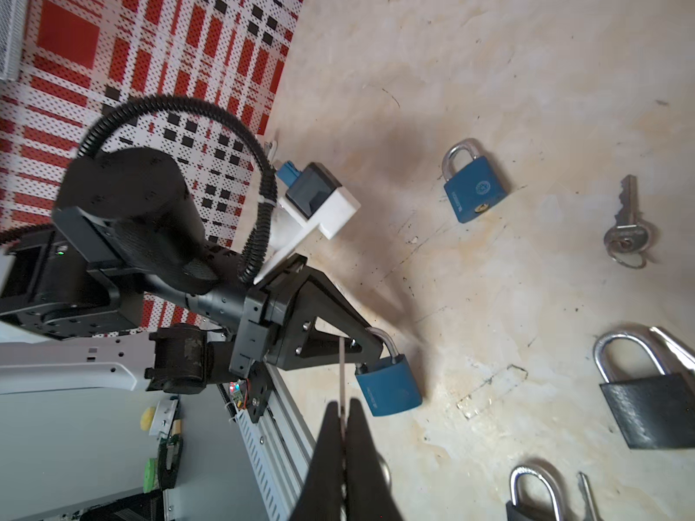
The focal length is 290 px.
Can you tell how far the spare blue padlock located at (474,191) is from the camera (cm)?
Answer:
Approx. 22.4 centimeters.
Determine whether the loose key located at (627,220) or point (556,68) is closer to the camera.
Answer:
The loose key located at (627,220).
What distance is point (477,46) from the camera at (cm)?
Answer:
Approx. 25.8 centimeters.
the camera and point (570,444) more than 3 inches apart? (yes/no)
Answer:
Yes.
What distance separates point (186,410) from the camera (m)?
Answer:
Approx. 0.727 meters.
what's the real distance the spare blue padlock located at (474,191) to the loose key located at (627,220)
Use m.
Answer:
Approx. 0.088 meters.
